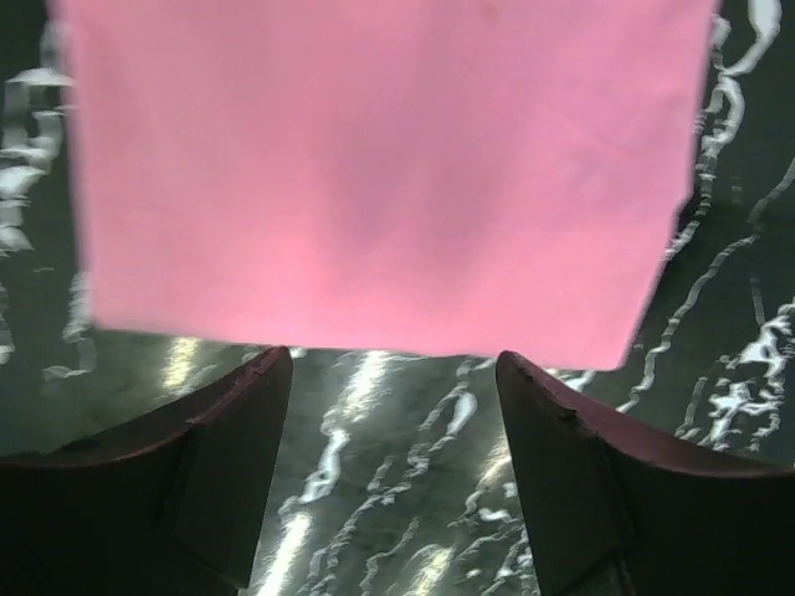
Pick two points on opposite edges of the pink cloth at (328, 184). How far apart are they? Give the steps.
Physical span ≈ 28.1 cm
Opposite edges: (77, 184), (690, 184)
Apparent span = 690 - 77 = 613 px
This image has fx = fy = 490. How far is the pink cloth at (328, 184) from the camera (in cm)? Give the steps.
Distance from the camera = focal length · physical span / apparent span = 490 · 28.1 / 613 = 22.5 cm
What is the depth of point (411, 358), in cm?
25.5
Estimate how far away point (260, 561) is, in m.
0.292
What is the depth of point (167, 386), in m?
0.248
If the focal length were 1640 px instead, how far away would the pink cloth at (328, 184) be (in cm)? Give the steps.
Distance from the camera = focal length · physical span / apparent span = 1640 · 28.1 / 613 = 75.2 cm
